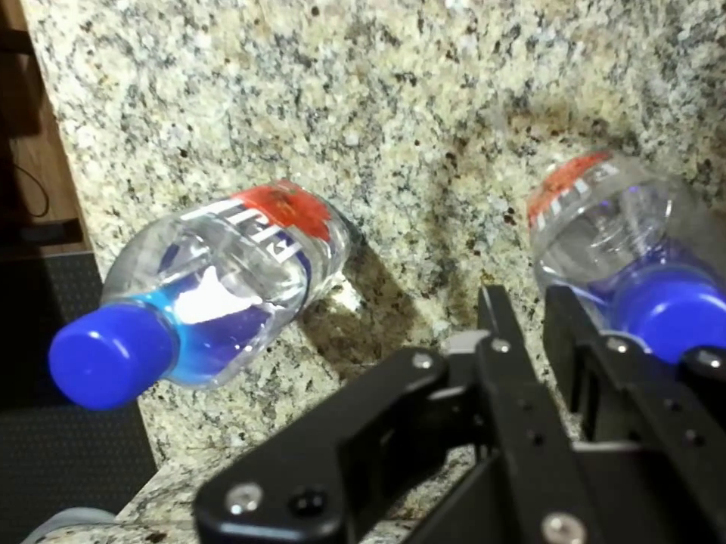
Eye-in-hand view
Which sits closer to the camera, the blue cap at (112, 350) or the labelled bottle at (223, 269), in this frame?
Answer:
blue cap
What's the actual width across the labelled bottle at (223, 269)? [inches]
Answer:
2.5
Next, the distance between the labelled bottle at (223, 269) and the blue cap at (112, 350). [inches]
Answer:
2.1
